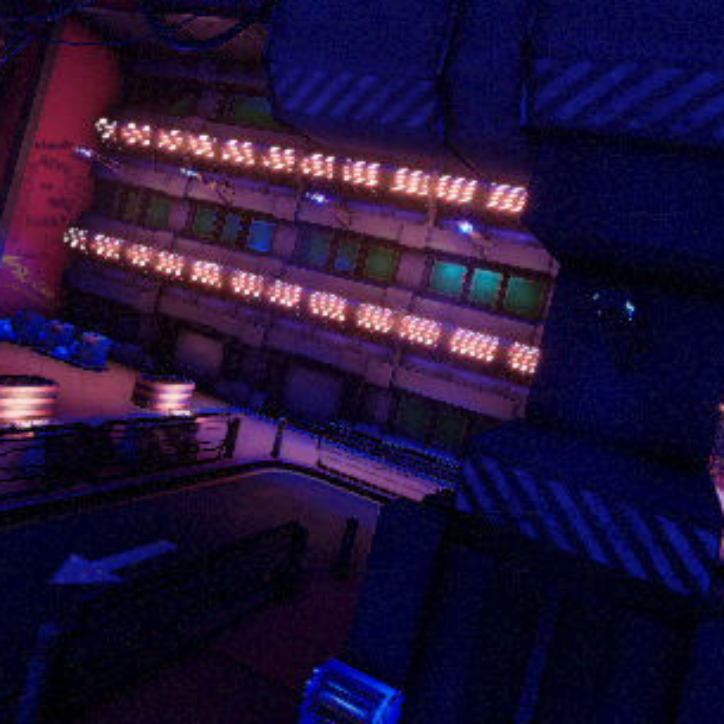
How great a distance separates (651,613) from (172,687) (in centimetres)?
539

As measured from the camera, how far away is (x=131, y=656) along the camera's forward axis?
9769 millimetres

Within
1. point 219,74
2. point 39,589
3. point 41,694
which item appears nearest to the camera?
point 41,694

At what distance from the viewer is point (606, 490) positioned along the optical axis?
28.4 feet

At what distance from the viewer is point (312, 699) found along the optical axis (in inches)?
320

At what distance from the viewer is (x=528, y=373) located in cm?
2380

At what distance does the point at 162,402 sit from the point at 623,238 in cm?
1761

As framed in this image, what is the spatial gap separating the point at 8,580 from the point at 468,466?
680 centimetres

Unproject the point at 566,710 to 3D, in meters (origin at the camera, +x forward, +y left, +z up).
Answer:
(8.38, -2.00, -3.39)

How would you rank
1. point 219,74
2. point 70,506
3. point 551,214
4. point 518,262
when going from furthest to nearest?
point 219,74 → point 518,262 → point 70,506 → point 551,214

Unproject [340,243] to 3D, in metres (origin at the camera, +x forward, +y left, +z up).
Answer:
(26.93, 0.82, 4.40)

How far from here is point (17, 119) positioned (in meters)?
27.0

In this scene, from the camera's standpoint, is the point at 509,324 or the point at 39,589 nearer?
the point at 39,589

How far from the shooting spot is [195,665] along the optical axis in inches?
394

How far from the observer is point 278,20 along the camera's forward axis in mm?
10867

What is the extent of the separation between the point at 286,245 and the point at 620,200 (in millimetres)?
19865

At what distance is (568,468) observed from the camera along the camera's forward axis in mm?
8823

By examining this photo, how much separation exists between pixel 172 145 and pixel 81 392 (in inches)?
428

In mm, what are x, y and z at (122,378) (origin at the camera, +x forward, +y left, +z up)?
(26843, 8572, -443)

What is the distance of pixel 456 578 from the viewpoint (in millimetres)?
8889

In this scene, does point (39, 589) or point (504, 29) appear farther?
point (39, 589)

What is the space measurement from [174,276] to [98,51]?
32.4ft

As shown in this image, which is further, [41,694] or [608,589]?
[608,589]
